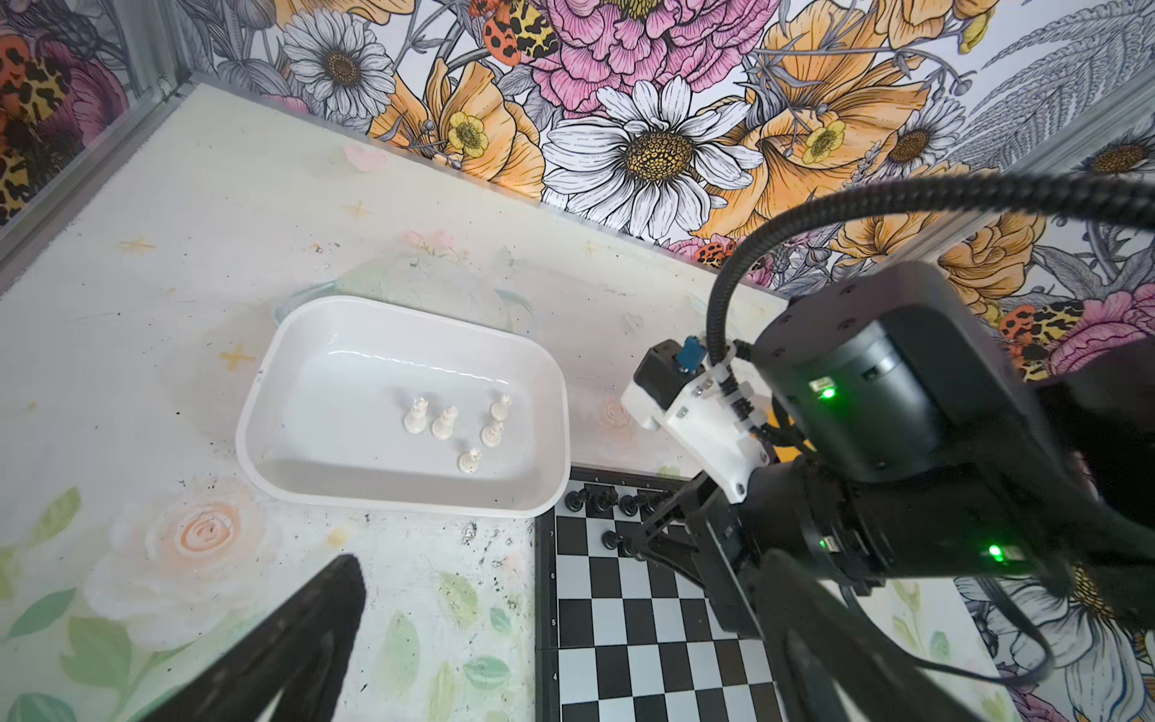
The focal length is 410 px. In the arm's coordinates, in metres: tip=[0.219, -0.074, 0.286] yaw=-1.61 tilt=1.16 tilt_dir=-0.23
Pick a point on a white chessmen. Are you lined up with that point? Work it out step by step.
White chessmen: pixel (415, 419)
Spot straight below the gripper: (401, 650)
Error right in the image ≈ -0.026 m (as if seen from straight overhead; perspective puts the point's pixel right of the landing spot)
Error up in the image ≈ 0.163 m
Image right, in the arm's axes = (cos(yaw), sin(yaw)) = (cos(-1.61), sin(-1.61)) = (-0.039, -0.999)
Image up, in the arm's axes = (-sin(yaw), cos(yaw)) = (0.999, -0.039)
Move = error right × image right + error up × image up = -0.026 × (-0.039, -0.999) + 0.163 × (0.999, -0.039) = (0.164, 0.020) m
New position = tip + move = (0.219, -0.074) + (0.164, 0.020) = (0.383, -0.054) m
Length of the move = √(0.164² + 0.020²) = 0.165 m
Lined up (within 0.02 m)? 0.165 ≥ 0.02, so no
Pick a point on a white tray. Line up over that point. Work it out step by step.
White tray: pixel (326, 447)
Spot straight below the gripper: (401, 650)
Error right in the image ≈ -0.090 m
Error up in the image ≈ 0.130 m
Image right, in the arm's axes = (cos(yaw), sin(yaw)) = (cos(-1.61), sin(-1.61)) = (-0.039, -0.999)
Image up, in the arm's axes = (-sin(yaw), cos(yaw)) = (0.999, -0.039)
Move = error right × image right + error up × image up = -0.090 × (-0.039, -0.999) + 0.130 × (0.999, -0.039) = (0.133, 0.085) m
New position = tip + move = (0.219, -0.074) + (0.133, 0.085) = (0.352, 0.011) m
Length of the move = √(0.133² + 0.085²) = 0.158 m
Lined up before the move (within 0.02 m)? 0.158 ≥ 0.02, so no
